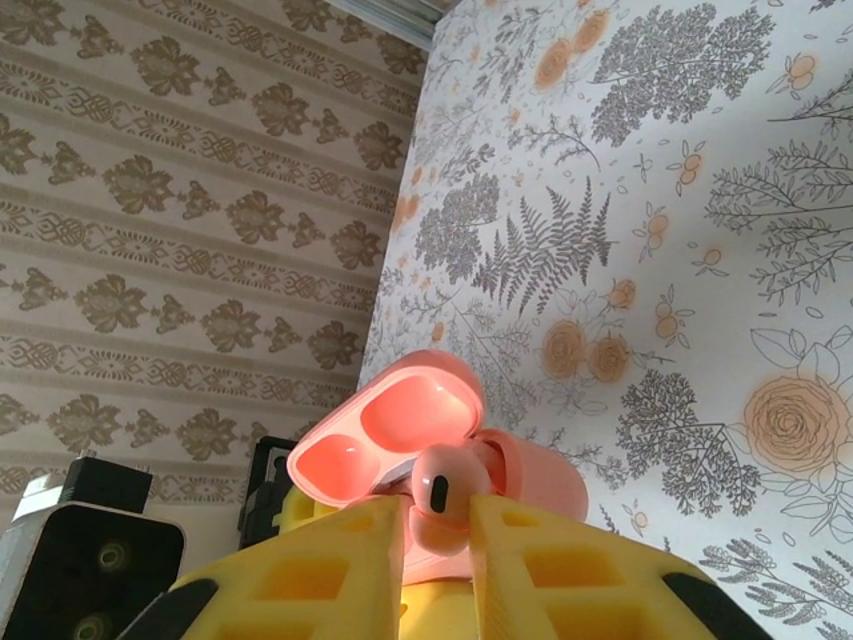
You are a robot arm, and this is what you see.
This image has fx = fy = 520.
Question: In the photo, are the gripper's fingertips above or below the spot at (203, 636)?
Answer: Above.

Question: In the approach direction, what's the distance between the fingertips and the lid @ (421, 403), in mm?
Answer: 19 mm.

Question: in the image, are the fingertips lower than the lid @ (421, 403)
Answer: Yes.

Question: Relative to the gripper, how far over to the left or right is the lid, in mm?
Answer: Left: 3 mm.

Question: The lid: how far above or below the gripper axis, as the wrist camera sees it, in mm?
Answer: Up: 12 mm.

